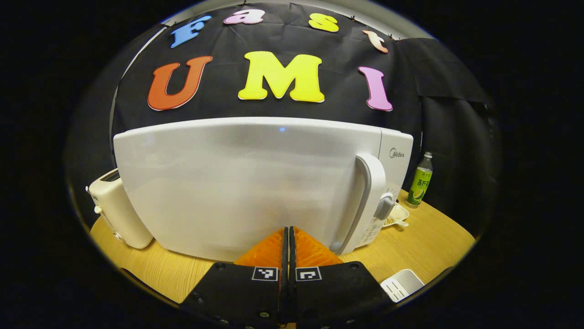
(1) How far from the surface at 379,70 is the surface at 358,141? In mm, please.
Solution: Measured in 3D, the distance from the surface at 358,141 to the surface at 379,70 is 763 mm.
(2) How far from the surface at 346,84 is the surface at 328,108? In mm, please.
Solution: Measured in 3D, the distance from the surface at 328,108 to the surface at 346,84 is 169 mm.
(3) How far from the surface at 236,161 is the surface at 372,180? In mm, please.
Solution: Measured in 3D, the distance from the surface at 372,180 to the surface at 236,161 is 117 mm.
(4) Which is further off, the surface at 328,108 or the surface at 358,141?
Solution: Ranking the surface at 328,108 and the surface at 358,141 by depth, the farther comes out as the surface at 328,108.
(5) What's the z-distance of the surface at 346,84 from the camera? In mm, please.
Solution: The camera is separated from the surface at 346,84 by 494 mm.
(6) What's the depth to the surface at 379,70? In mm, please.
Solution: The surface at 379,70 appears at a camera distance of 488 mm.
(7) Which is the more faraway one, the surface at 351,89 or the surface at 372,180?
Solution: Ranking the surface at 351,89 and the surface at 372,180 by depth, the farther comes out as the surface at 351,89.
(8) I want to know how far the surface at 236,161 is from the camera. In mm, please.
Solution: In this image, the depth of the surface at 236,161 is roughly 114 mm.
